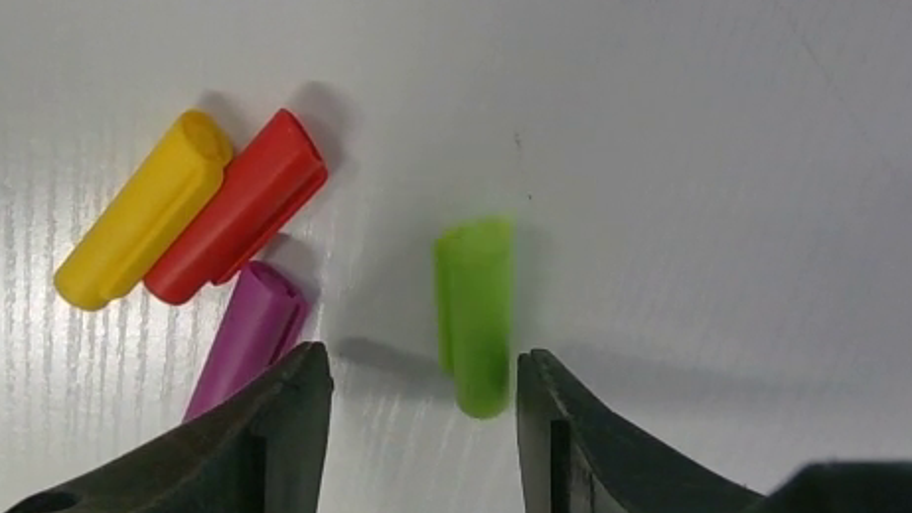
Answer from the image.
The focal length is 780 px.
With a gradient filter shading the upper part of the frame, which of the purple cap near <269, 308> or the yellow cap near <176, 180> receives heavier shading?

The yellow cap.

Which has less clearance from the photo's top edge, the purple cap near <269, 308> or the yellow cap near <176, 180>?

The yellow cap.

